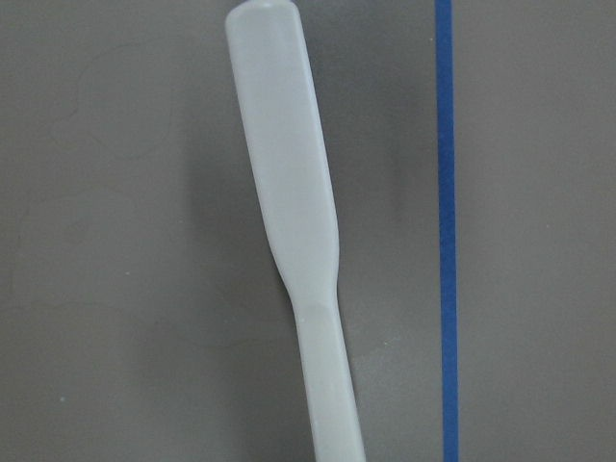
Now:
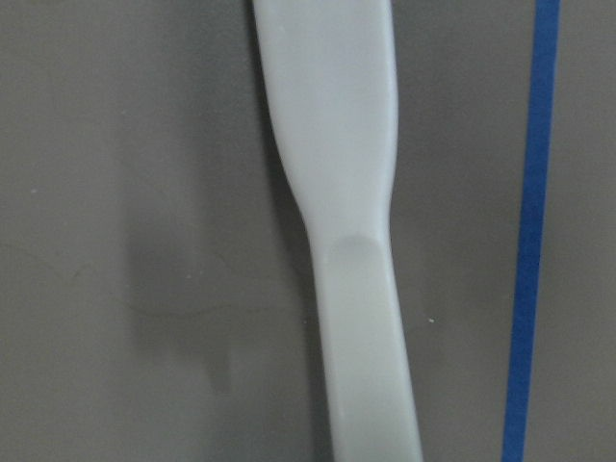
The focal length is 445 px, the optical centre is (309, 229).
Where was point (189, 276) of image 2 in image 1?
[226, 321]
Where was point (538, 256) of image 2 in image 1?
[455, 297]
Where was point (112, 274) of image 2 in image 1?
[178, 322]
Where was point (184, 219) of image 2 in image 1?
[221, 285]
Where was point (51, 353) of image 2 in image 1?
[142, 373]
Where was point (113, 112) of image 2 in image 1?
[174, 221]
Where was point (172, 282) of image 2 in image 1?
[216, 325]
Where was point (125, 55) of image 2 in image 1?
[180, 186]
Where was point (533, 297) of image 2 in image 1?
[454, 325]
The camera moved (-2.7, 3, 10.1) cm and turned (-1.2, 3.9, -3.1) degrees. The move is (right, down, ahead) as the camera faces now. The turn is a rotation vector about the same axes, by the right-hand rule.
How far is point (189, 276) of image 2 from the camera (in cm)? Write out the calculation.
In image 1: (226, 321)
Lens distortion: small
With the camera's turn undone = (226, 321) rotated by (1.2, -3.9, 3.1) degrees = (190, 307)
Disparity in y = 307 - 276 = 31 px
Pixels from centre = 307 - 229 = 78 px
Depth = (focal length * move down - pixels from centre * move ahead) / disparity = (445 * 3 - 78 * 10.1) / 31 = (1335 - 787.8) / 31 = 547.2 / 31 = 17.7 cm
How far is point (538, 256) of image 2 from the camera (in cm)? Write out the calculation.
In image 1: (455, 297)
Lens distortion: small
With the camera's turn undone = (455, 297) rotated by (1.2, -3.9, 3.1) degrees = (418, 293)
Disparity in x = 418 - 538 = -120 px
Pixels from centre = 418 - 309 = 109 px
Depth = (focal length * move right - pixels from centre * move ahead) / disparity = (445 * (-2.7) - 109 * 10.1) / (-120) = (-1201.5 - 1100.9) / (-120) = -2302.4 / (-120) = 19.2 cm
